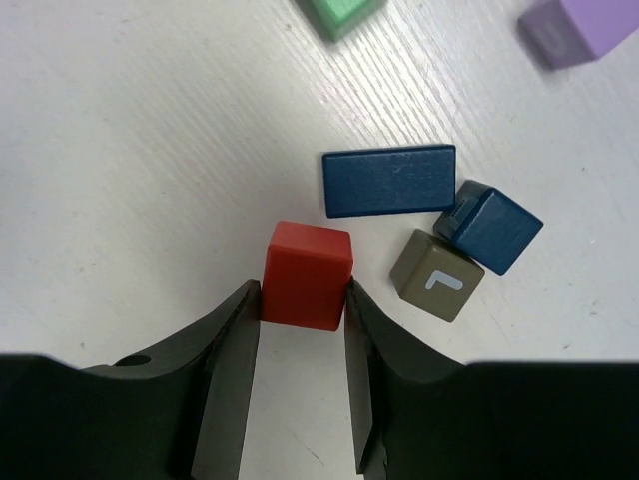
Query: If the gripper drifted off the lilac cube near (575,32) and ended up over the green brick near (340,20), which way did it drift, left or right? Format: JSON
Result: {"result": "left"}
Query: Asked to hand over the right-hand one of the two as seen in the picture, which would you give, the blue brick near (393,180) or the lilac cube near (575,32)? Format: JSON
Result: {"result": "the lilac cube"}
